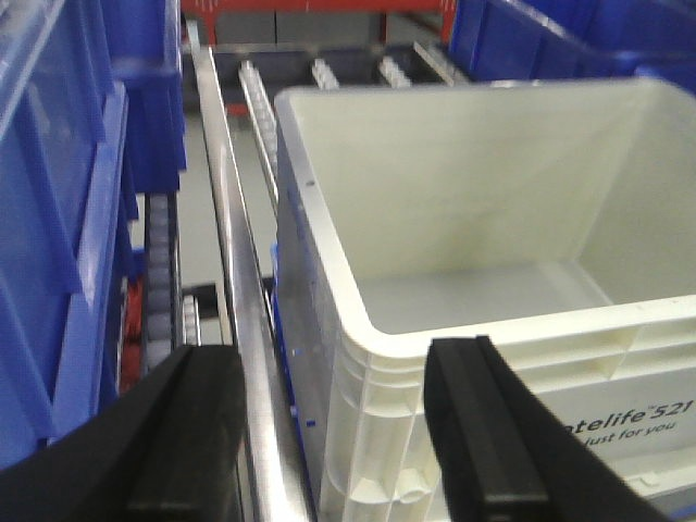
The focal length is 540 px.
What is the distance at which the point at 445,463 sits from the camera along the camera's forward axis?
9.8 centimetres

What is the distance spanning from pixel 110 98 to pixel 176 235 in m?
0.183

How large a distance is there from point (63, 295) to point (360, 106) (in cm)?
27.2

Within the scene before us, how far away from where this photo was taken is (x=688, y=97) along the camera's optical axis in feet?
1.591

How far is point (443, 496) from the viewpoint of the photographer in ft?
1.145

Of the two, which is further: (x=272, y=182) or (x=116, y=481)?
(x=272, y=182)

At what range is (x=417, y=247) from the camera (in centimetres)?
56.6

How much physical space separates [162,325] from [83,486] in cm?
49.8

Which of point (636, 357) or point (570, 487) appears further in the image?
point (636, 357)

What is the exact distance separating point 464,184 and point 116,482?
49.8cm

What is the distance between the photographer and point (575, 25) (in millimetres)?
1063

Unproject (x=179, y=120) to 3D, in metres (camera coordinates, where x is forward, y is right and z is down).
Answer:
(0.668, -0.193, -0.146)

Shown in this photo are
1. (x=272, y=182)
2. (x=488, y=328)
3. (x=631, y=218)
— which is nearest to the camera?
(x=488, y=328)

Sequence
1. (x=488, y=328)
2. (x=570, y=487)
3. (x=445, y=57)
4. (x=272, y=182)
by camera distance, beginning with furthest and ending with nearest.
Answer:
(x=445, y=57), (x=272, y=182), (x=488, y=328), (x=570, y=487)

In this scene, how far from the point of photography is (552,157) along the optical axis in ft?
1.782

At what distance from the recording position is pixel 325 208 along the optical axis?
0.326m

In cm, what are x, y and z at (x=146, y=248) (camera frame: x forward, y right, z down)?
(63.1, -22.2, 1.3)

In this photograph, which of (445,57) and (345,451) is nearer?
(345,451)

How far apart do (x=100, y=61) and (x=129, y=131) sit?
0.130 meters

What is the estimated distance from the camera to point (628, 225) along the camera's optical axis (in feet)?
1.869

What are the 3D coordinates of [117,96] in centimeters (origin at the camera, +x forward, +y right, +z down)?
(54.6, -22.0, -14.3)

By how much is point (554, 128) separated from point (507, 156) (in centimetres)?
5.0

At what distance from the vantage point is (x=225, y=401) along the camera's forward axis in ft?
0.333
